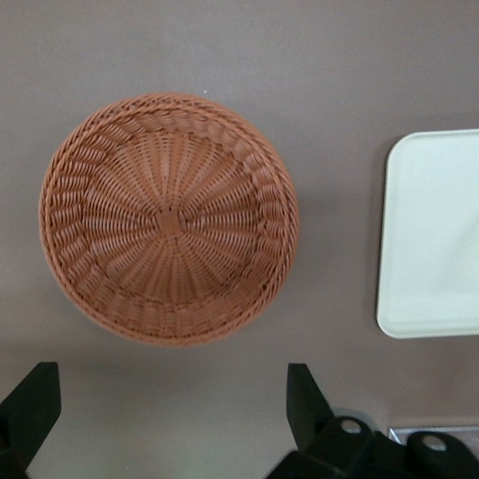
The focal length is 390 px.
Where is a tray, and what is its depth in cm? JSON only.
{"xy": [442, 240], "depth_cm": 48.7}
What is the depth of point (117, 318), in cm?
47.8
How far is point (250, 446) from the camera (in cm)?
58.3
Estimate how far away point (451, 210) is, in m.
0.475
